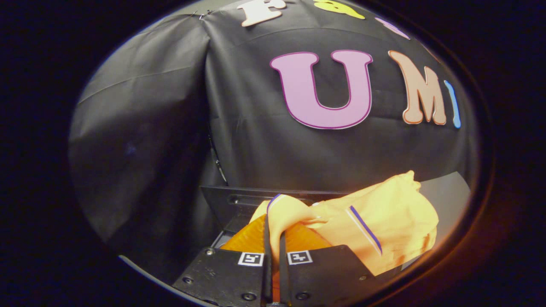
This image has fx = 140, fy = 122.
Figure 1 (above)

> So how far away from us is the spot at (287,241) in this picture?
In this image, the depth of the spot at (287,241) is roughly 8.9 centimeters.
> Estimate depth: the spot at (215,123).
The spot at (215,123) sits 40.4 centimeters from the camera.
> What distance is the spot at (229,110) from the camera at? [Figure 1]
The range from the camera to the spot at (229,110) is 40.0 centimeters.
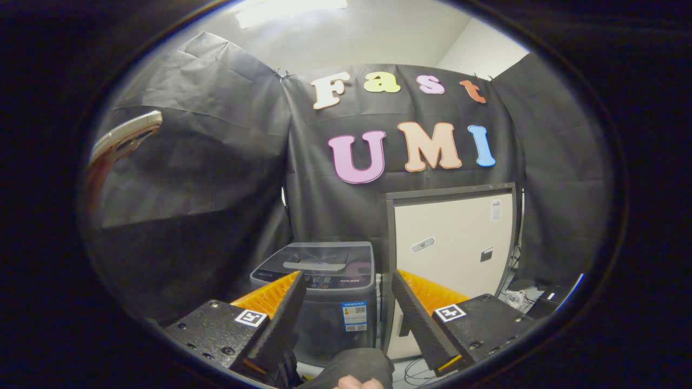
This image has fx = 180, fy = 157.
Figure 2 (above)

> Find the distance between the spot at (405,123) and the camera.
From the look of it, the spot at (405,123) is 61.9 centimeters from the camera.
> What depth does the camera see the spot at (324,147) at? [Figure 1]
Along the camera's viewing axis, the spot at (324,147) is 42.3 centimeters out.
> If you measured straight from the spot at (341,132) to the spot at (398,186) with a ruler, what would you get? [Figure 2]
The vector from the spot at (341,132) to the spot at (398,186) has a length of 33.0 centimeters.
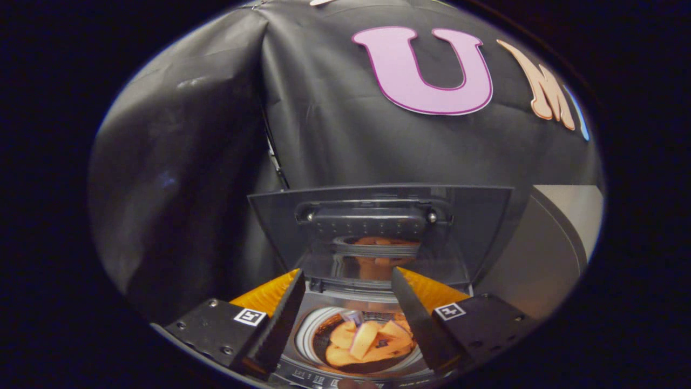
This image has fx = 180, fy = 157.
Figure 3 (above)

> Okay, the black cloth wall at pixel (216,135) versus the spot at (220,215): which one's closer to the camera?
Between the black cloth wall at pixel (216,135) and the spot at (220,215), the one that comes first in depth is the black cloth wall at pixel (216,135).
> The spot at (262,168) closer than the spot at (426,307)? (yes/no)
No
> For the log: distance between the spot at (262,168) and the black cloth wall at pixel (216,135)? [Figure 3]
The estimated distance from the black cloth wall at pixel (216,135) to the spot at (262,168) is 14.3 centimeters.
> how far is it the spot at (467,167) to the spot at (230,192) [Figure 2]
The spot at (467,167) and the spot at (230,192) are 83.9 centimeters apart.
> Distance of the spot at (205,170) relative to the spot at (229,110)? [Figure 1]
The actual distance between the spot at (229,110) and the spot at (205,170) is close to 23.7 centimeters.
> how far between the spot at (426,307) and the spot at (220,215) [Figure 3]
The Euclidean distance from the spot at (426,307) to the spot at (220,215) measures 33.7 centimeters.
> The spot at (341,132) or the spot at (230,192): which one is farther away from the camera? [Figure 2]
Of the spot at (341,132) and the spot at (230,192), the camera is farther from the spot at (341,132).
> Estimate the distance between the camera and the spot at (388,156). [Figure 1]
Measured from the camera, the spot at (388,156) is 35.6 centimeters away.
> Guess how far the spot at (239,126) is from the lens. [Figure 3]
Measured from the camera, the spot at (239,126) is 26.3 centimeters away.
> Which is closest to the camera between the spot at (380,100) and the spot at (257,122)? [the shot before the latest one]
In the comparison between the spot at (380,100) and the spot at (257,122), the closer to the camera is the spot at (257,122).
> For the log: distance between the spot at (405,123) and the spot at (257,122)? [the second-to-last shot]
The segment joining the spot at (405,123) and the spot at (257,122) has a length of 56.5 centimeters.
